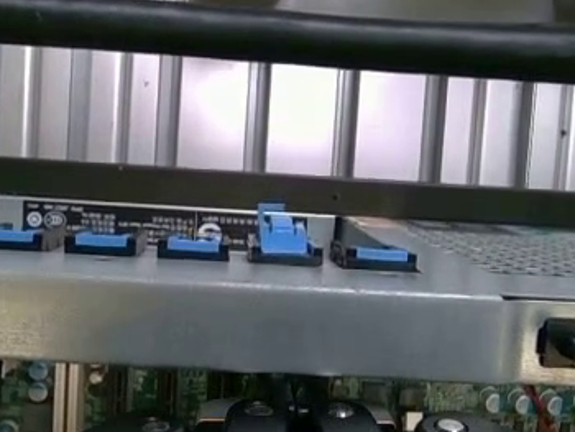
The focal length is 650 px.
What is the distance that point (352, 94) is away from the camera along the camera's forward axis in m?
0.29

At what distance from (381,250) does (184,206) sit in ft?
0.47

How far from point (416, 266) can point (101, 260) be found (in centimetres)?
6.8

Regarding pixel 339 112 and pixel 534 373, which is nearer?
pixel 534 373

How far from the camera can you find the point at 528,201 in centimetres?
28.2

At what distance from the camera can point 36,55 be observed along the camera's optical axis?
0.27 metres

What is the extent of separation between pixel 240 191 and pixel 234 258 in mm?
132

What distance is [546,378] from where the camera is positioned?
12.6cm

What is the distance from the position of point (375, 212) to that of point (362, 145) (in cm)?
3.3

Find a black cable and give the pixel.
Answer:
(237, 33)

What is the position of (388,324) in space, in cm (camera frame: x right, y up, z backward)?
(1.8, -2.0, -12.1)

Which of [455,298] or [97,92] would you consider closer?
[455,298]

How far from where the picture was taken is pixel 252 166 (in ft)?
0.94

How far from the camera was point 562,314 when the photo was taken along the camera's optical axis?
0.12 metres

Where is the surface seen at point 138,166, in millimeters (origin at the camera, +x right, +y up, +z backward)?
(-63, 21, -271)

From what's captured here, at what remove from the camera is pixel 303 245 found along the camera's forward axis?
145 millimetres

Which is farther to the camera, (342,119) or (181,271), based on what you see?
(342,119)

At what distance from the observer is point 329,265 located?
0.464ft
